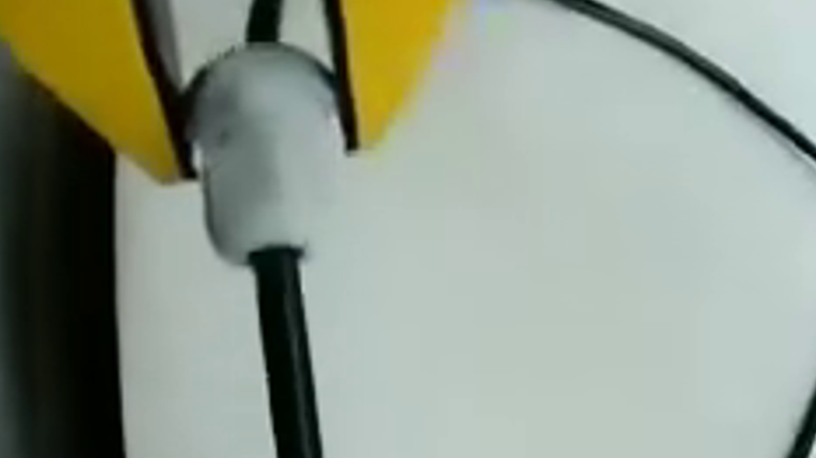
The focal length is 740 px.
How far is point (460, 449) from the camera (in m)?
0.19
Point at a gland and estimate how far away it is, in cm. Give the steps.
Position in the image: (250, 152)
Endpoints: (193, 163), (342, 136)
Size in the image = sqrt((342 - 193)^2 + (163 - 136)^2) = 151 px
Actual size ≈ 2.1 cm
Distance = focal length * actual size / size in the image = 740 * 2.1 / 151 = 10.3 cm
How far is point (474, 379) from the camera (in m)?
0.20
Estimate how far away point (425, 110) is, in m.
0.22
